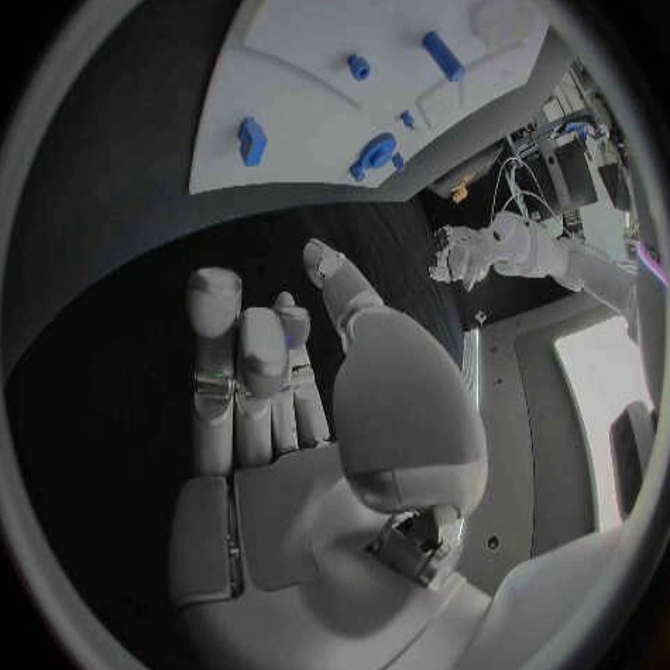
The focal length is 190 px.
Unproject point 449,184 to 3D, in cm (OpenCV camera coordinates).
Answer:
(88.4, -92.8, 114.2)

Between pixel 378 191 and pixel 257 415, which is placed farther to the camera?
pixel 378 191

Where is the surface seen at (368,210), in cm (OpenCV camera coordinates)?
(23.7, -68.9, 120.6)

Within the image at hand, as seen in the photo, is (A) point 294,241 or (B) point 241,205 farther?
(A) point 294,241

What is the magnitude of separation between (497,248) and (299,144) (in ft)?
1.51

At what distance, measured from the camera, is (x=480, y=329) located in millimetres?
2417

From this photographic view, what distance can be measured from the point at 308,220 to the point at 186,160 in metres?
0.79

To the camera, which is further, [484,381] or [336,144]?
[484,381]

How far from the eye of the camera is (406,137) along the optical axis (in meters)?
0.23

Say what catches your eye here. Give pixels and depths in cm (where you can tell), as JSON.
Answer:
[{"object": "board", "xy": [308, 98]}, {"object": "gear", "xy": [375, 154], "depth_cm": 22.2}]

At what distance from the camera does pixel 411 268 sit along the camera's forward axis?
149.6cm

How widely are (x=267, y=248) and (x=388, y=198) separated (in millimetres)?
455

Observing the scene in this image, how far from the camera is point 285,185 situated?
8.71 inches

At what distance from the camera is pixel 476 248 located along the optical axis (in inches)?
14.03

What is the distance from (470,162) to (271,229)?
52.85 inches

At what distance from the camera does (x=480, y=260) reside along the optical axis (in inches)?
13.81

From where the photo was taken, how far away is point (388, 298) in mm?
1176

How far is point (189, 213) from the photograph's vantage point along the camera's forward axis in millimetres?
150
